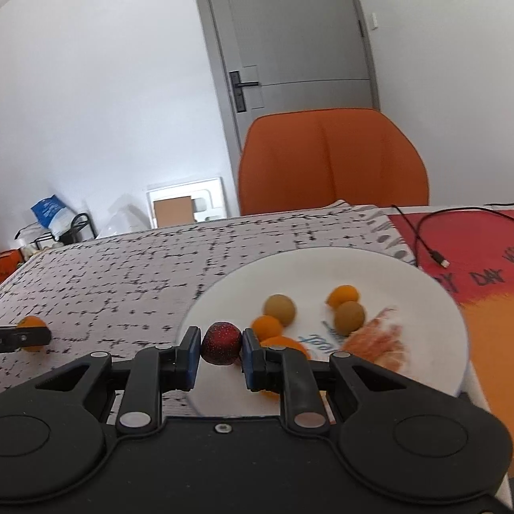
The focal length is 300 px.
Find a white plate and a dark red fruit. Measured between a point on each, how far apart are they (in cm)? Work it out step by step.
White plate: pixel (414, 287), depth ≈ 20.1 cm
Dark red fruit: pixel (221, 344), depth ≈ 11.9 cm
Offset in the image plane ≈ 15.3 cm
Depth offset = 20.1 − 11.9 = 8.2 cm
Distance = √(offset in the image plane² + depth offset²) = √(15.3² + 8.2²) = 17.4 cm
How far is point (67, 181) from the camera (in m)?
1.742
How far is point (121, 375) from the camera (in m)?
0.084
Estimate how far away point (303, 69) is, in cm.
126.3
